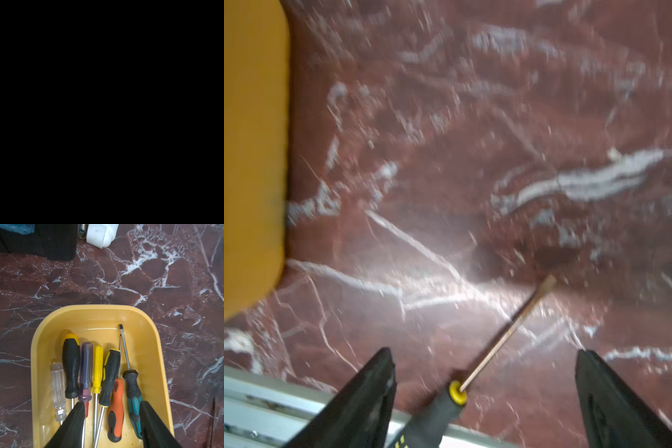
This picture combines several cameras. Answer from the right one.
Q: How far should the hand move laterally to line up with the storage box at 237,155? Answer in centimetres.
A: 14.2 cm to the left
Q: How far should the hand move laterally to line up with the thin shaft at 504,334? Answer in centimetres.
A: 1.3 cm to the right
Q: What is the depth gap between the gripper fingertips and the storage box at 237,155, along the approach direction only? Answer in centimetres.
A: approximately 8.0 cm
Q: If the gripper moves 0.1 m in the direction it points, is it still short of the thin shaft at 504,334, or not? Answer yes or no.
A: no
